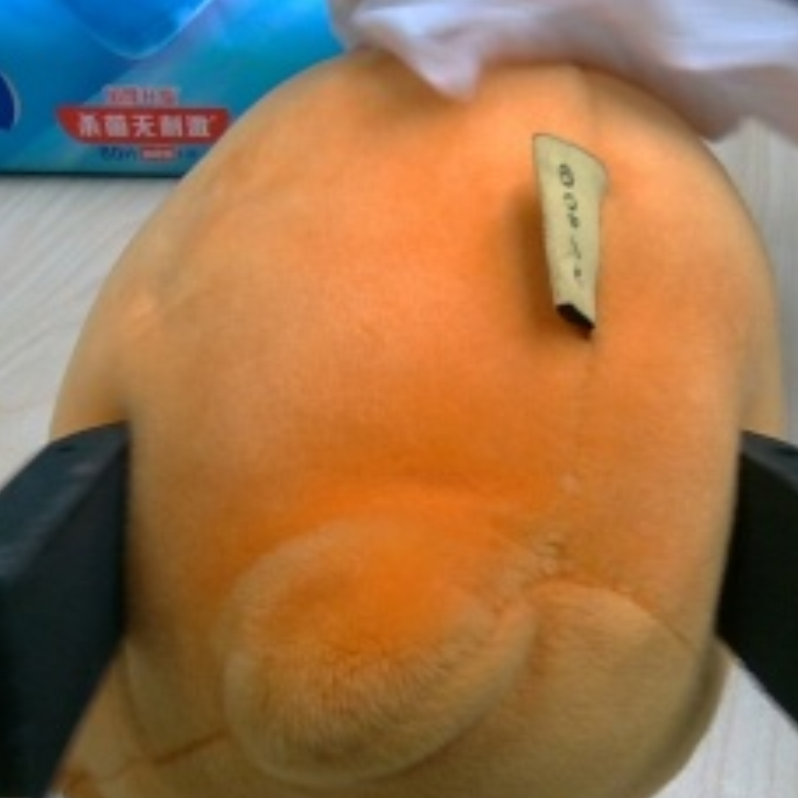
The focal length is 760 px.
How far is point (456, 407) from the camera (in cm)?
7.5
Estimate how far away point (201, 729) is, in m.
0.081
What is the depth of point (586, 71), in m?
0.092
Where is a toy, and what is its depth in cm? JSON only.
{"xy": [393, 432], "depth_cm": 7.5}
